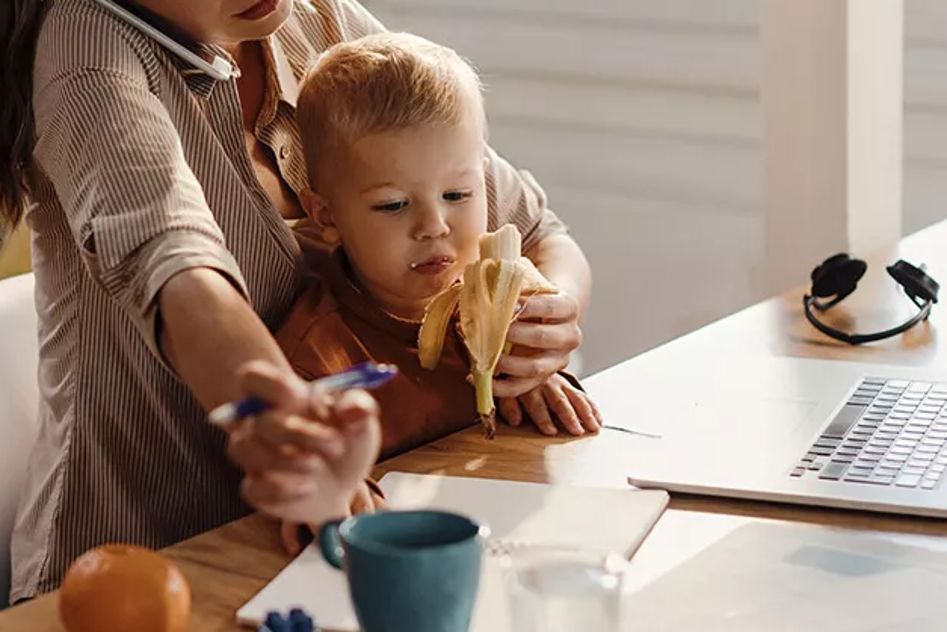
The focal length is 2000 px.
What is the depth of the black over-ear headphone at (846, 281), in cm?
183.0
